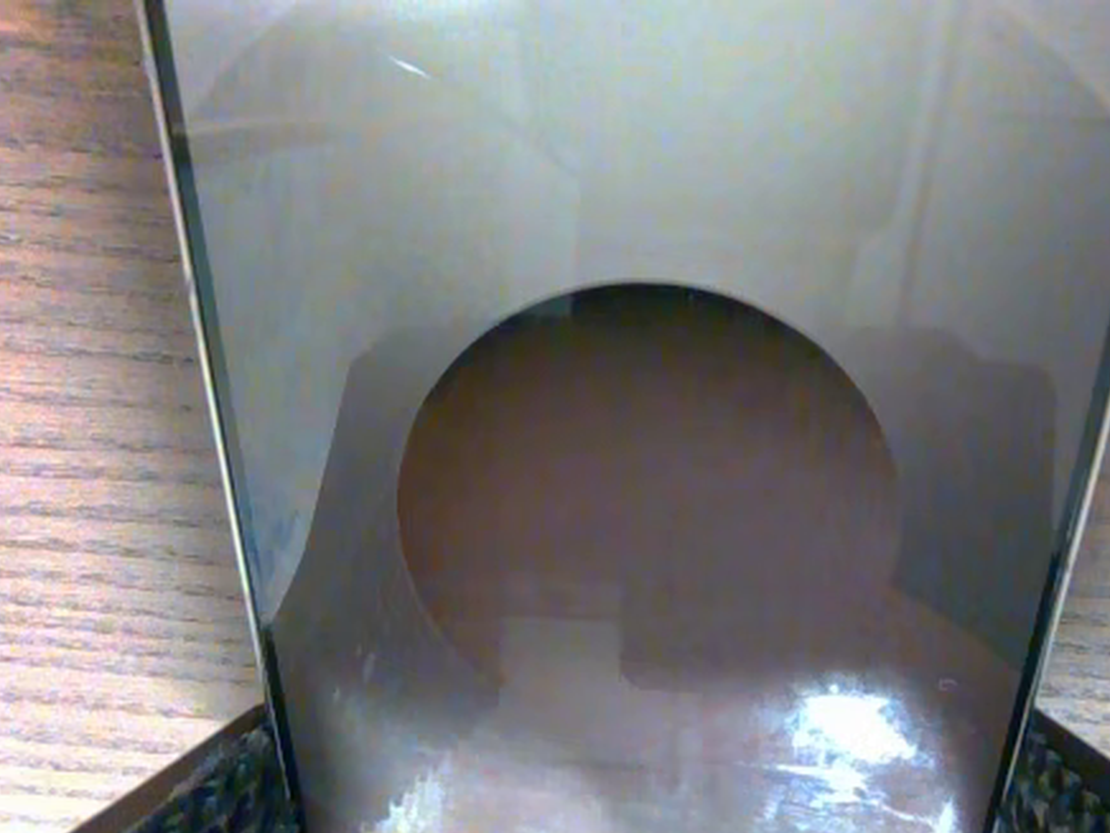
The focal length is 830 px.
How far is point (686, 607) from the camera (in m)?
0.081
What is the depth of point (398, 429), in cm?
7.5
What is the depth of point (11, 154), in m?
0.072
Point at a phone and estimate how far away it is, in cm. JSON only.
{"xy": [665, 271], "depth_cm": 7.1}
